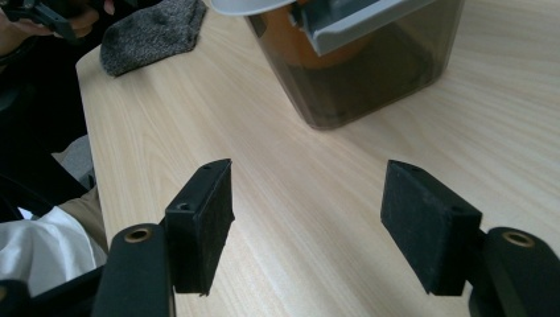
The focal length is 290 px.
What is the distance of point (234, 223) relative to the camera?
8.72 inches

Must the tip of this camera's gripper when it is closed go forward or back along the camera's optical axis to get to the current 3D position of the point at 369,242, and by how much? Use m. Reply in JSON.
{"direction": "forward", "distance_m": 0.067}

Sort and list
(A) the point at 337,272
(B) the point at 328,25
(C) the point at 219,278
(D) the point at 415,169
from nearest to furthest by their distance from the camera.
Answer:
(D) the point at 415,169, (B) the point at 328,25, (A) the point at 337,272, (C) the point at 219,278

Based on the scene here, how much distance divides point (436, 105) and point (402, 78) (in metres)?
0.035

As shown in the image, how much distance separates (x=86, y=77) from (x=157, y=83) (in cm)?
19.9

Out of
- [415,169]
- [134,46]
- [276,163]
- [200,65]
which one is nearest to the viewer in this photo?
[415,169]

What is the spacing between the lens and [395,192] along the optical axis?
0.306 ft

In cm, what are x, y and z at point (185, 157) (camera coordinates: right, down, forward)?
(-9.4, -0.1, 28.5)

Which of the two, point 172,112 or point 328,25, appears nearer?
point 328,25

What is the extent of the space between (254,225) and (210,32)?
326mm

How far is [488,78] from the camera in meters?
0.216

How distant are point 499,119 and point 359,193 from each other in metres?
0.108

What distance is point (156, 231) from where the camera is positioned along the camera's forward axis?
0.067 meters

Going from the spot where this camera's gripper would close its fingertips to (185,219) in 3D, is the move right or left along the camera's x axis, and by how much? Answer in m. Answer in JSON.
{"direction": "left", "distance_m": 0.031}

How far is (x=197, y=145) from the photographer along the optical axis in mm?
289

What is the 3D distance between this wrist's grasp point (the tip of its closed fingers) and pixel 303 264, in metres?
0.096

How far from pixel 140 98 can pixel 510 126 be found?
1.303 feet

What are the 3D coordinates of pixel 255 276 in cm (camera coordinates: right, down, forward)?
(-1.6, 7.9, 19.2)

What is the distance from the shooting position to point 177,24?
0.426m

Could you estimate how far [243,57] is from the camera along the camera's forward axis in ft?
1.157

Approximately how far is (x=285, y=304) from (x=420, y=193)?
130 mm

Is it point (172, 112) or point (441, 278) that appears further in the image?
point (172, 112)

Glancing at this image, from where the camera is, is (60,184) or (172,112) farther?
(60,184)

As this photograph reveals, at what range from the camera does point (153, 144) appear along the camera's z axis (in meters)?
0.316

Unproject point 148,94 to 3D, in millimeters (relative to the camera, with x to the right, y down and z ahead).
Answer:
(-176, -86, 383)

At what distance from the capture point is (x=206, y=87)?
1.125ft

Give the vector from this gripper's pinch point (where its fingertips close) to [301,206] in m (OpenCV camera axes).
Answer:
(0.007, 0.029, 0.097)
